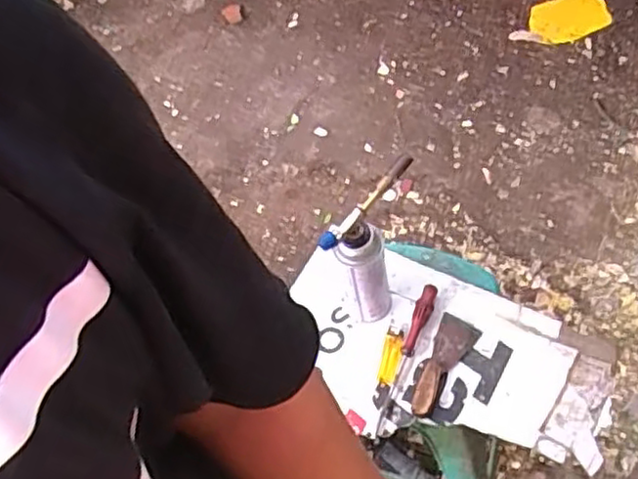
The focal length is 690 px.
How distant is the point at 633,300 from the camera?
131.8 cm

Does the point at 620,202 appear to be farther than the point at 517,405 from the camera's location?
Yes

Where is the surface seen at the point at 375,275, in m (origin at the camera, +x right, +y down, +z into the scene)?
(0.078, 0.049, 0.944)

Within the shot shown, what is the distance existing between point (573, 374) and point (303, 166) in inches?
34.70

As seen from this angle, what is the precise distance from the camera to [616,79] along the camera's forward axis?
1556 millimetres

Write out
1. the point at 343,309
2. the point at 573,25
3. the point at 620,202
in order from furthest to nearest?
the point at 573,25 > the point at 620,202 > the point at 343,309

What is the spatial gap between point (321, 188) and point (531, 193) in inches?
18.42

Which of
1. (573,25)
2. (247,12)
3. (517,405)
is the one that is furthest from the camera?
(247,12)

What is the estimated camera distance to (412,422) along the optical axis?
883 mm

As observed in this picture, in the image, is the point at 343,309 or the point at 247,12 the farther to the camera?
the point at 247,12

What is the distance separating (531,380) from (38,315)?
2.525 feet

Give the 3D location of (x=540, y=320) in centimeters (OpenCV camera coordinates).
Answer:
(30.0, 10.9, 91.5)

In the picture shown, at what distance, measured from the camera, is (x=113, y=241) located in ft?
0.752

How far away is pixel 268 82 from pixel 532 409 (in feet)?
3.659

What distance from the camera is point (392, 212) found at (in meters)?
1.522

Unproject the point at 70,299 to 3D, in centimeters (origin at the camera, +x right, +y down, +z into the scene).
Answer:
(-7.4, 1.8, 21.6)

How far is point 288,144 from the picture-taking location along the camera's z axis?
1.627 metres

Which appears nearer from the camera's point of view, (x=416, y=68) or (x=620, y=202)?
(x=620, y=202)

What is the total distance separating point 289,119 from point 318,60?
0.184 meters

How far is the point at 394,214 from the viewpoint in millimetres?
1518

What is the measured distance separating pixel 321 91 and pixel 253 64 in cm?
20.2

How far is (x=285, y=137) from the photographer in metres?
1.633

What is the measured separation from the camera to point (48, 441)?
0.670 ft
